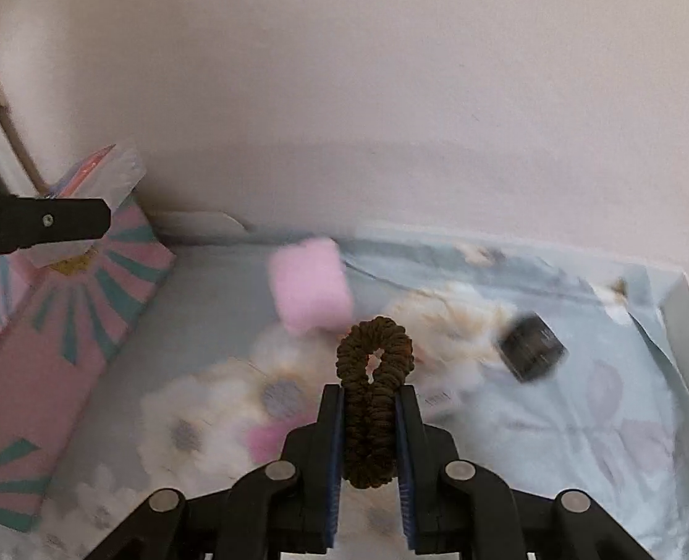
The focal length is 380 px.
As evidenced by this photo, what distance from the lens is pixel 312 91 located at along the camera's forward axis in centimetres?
19.2

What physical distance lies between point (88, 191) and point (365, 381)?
16.1 centimetres

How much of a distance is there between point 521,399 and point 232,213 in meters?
0.240

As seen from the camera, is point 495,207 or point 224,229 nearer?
point 495,207

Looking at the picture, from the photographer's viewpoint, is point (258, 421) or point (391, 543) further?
point (258, 421)

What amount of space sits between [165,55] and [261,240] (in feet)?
0.523

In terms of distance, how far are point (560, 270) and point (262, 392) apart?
201 mm

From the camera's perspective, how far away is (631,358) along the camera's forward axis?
0.609ft

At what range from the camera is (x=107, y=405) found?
22.1 centimetres

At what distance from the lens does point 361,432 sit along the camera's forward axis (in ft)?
0.348

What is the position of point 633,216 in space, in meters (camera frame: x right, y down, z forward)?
(0.172, -0.041, 0.177)

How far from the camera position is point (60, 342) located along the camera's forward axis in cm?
20.5

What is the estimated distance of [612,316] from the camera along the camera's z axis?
0.681 feet

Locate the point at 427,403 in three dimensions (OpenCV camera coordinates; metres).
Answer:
(0.042, 0.063, 0.184)

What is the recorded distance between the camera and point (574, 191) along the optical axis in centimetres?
18.4

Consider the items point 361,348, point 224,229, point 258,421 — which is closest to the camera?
point 361,348

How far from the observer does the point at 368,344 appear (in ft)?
0.424

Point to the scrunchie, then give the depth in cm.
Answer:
[372,395], 10.9 cm
